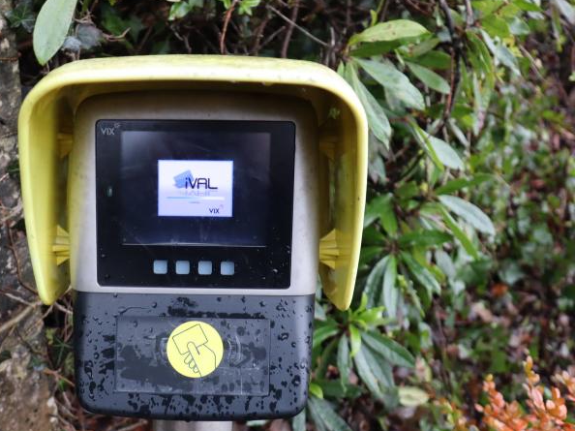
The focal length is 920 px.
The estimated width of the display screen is 11.3 centimetres.
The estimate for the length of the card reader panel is 17.6 centimetres.
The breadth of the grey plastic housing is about 18.7 centimetres.
